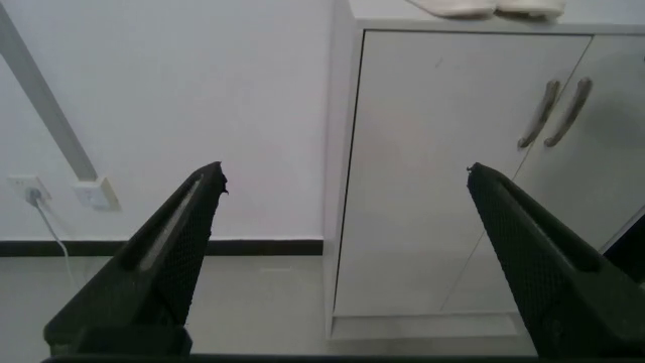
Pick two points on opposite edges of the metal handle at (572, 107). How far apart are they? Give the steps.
Actual span ≈ 10.2 cm
Endpoints: (550, 147), (590, 79)
Span in pixels = sqrt((590 - 550)^2 + (147 - 79)^2) = 79 px
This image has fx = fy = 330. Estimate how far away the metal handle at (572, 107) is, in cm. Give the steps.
Distance = focal length * actual span / span in pixels = 330 * 10.2 / 79 = 42.6 cm
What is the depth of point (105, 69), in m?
0.68
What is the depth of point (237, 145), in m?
0.82
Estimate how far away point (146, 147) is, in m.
0.81
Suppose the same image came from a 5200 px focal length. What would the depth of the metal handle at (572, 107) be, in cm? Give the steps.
Distance = focal length * actual span / span in pixels = 5200 * 10.2 / 79 = 671.4 cm
